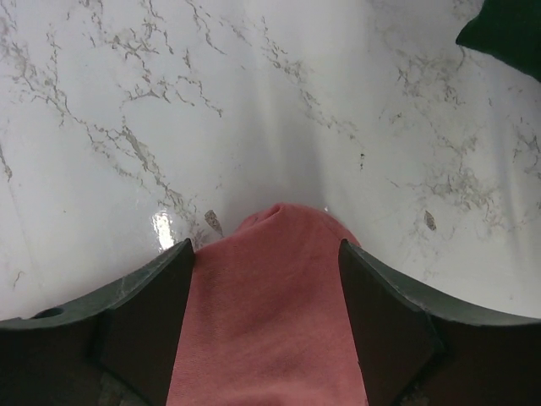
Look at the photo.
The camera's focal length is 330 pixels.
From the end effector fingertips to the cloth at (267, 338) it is 2.0in.
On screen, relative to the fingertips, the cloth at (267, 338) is lower.
